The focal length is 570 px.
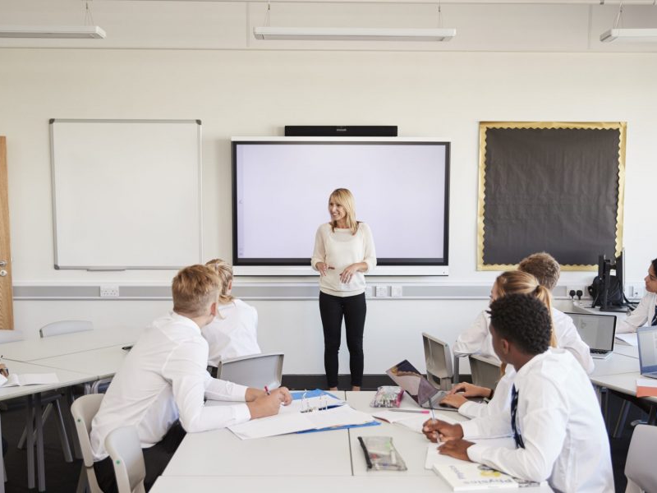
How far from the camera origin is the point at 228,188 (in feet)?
16.6

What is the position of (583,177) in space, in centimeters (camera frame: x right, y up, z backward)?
(228, 62, -508)

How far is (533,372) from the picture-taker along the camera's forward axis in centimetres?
175

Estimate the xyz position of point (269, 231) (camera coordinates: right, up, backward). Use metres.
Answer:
(-0.52, 0.13, -5.05)

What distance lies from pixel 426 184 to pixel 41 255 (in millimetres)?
3450

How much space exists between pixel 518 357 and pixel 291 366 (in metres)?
3.47

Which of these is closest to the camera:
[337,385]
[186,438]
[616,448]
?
[186,438]

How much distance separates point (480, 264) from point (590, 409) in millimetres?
3418

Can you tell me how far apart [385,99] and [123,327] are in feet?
9.40

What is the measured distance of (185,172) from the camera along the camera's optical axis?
16.5ft

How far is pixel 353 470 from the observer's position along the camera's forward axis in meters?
1.78

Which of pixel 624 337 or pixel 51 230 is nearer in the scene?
pixel 624 337

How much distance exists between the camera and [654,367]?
286cm

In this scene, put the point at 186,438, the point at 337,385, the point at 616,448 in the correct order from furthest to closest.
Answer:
the point at 337,385, the point at 616,448, the point at 186,438

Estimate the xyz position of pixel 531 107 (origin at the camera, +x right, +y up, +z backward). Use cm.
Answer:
(180, 123, -504)

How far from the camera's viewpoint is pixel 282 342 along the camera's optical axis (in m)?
5.10

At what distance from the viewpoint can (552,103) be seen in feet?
16.6

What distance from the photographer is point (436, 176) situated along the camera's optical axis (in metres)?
5.04

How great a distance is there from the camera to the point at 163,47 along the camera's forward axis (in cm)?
497

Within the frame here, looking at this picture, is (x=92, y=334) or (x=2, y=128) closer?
(x=92, y=334)

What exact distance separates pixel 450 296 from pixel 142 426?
3.43 meters

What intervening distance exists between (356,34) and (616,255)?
9.71 feet

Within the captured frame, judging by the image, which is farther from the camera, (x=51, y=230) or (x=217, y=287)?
(x=51, y=230)
